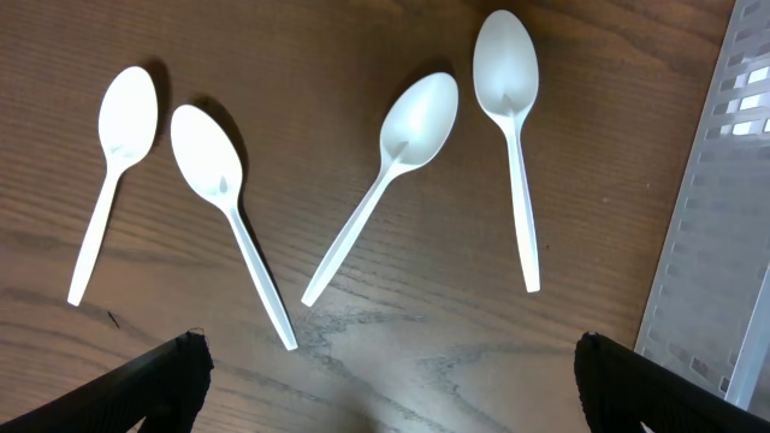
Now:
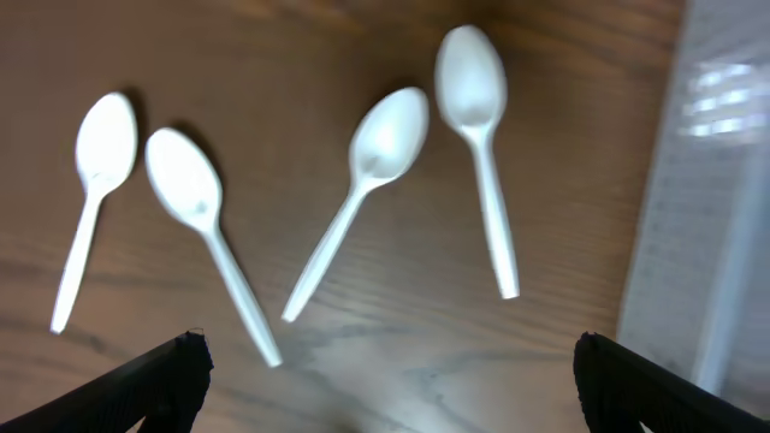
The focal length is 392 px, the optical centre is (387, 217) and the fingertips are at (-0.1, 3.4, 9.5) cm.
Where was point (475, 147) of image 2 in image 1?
[506, 136]
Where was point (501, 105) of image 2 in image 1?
[534, 93]
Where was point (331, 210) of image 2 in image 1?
[355, 194]
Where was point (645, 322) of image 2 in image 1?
[673, 323]
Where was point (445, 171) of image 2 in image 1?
[472, 159]
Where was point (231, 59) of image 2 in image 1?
[257, 35]
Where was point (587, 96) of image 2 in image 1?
[625, 88]
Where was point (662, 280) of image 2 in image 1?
[692, 281]
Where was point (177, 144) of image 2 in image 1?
[199, 121]
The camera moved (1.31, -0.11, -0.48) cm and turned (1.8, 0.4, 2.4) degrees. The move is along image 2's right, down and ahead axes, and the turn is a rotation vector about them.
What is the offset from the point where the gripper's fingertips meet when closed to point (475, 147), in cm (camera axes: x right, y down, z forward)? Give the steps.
Same point in image 1: (506, 136)
Lens distortion: small
Without the rotation = (506, 136) rotated by (-1.8, -0.4, -2.4) degrees = (499, 144)
Disparity in x = 499 − 475 = 24 px
Pixels from centre = 499 − 387 = 112 px
Depth = (focal length × move right − pixels from centre × move ahead) ÷ disparity = (392 × 1.31 − 112 × (-0.48)) ÷ 24 = (513.52 − (-53.76)) ÷ 24 = 567.28 ÷ 24 = 23.6 cm
Right of the camera = (x − centre x) × depth ÷ focal length = (475 − 387) × 23.6 ÷ 392 = 5.3 cm
Down from the camera = (y − centre y) × depth ÷ focal length = (147 − 217) × 23.6 ÷ 392 = -4.2 cm
Offset = (right, down, depth) − fingertips = (5.3, -4.2, 23.6) − (-0.1, 3.4, 9.5) = (5.4, -7.6, 14.1) cm
Between the fingers? no
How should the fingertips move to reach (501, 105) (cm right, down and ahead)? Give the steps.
Same point in image 1: (534, 93)
Lens distortion: small
Without the rotation = (534, 93) rotated by (-1.8, -0.4, -2.4) degrees = (525, 101)
Disparity in x = 525 − 501 = 24 px
Pixels from centre = 525 − 387 = 138 px
Depth = (focal length × move right − pixels from centre × move ahead) ÷ disparity = (392 × 1.31 − 138 × (-0.48)) ÷ 24 = (513.52 − (-66.24)) ÷ 24 = 579.76 ÷ 24 = 24.2 cm
Right of the camera = (x − centre x) × depth ÷ focal length = (501 − 387) × 24.2 ÷ 392 = 7.0 cm
Down from the camera = (y − centre y) × depth ÷ focal length = (105 − 217) × 24.2 ÷ 392 = -6.9 cm
Offset = (right, down, depth) − fingertips = (7.0, -6.9, 24.2) − (-0.1, 3.4, 9.5) = (7.1, -10.3, 14.7) cm
Between the fingers? no
